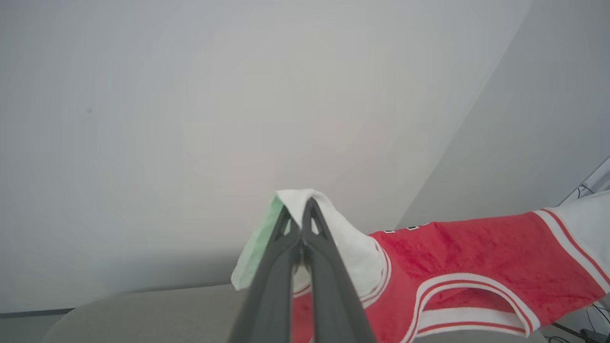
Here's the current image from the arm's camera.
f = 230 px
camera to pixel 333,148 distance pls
50.0 centimeters

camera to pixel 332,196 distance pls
59.2 centimeters

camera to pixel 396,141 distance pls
52.3 centimeters

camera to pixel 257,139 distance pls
44.9 centimeters

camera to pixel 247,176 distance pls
50.2 centimeters

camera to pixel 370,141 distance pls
50.9 centimeters

